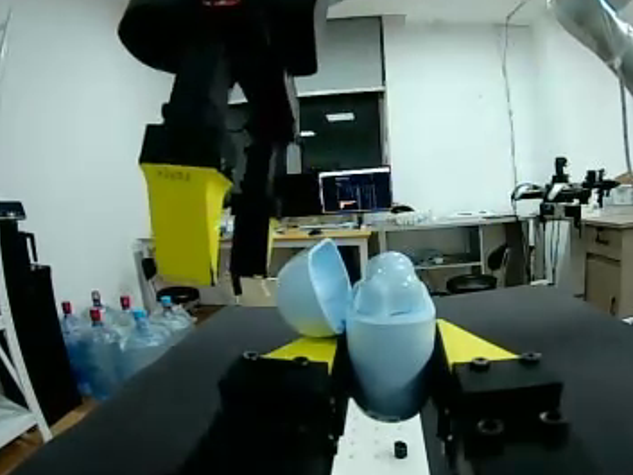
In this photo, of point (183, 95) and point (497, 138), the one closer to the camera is point (183, 95).
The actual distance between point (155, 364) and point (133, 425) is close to 0.16 m.
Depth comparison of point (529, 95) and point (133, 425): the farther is point (529, 95).
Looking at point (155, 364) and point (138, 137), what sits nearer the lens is point (155, 364).
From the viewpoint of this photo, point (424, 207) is 2.83 m away.
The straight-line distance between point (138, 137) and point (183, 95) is 2.88 m.
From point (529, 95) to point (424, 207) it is 1.33 m.
